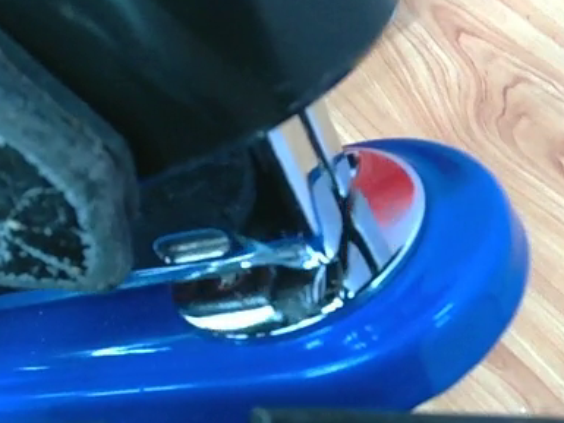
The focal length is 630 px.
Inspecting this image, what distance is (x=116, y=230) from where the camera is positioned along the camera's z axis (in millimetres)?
44

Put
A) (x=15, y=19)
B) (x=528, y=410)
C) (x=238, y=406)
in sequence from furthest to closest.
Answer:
(x=528, y=410) → (x=238, y=406) → (x=15, y=19)

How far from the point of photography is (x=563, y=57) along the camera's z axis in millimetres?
339

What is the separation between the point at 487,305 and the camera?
0.07 m

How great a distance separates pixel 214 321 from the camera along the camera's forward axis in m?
0.07

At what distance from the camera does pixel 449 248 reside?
7.4 cm

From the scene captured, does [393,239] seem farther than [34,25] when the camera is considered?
Yes

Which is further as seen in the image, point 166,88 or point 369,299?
point 369,299

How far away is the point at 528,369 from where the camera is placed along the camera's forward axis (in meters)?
0.30

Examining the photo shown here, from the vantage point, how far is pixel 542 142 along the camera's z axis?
12.96 inches

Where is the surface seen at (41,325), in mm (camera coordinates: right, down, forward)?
(-33, 16, 83)

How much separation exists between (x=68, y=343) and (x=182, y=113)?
0.162 ft

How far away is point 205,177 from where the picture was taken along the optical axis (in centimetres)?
6.7

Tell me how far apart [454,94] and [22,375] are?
0.999ft

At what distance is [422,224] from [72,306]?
4.7 centimetres

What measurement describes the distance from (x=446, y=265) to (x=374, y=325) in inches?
0.43

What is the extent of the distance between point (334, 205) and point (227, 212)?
12 mm

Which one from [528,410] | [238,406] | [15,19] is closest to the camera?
[15,19]

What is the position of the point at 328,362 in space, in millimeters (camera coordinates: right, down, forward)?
(5, 16, 68)

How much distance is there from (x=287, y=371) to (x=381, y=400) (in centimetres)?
1.1

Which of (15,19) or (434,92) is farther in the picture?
(434,92)

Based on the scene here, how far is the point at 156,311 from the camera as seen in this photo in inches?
3.08

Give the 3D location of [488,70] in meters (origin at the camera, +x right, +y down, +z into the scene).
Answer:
(0.106, -0.073, 0.344)
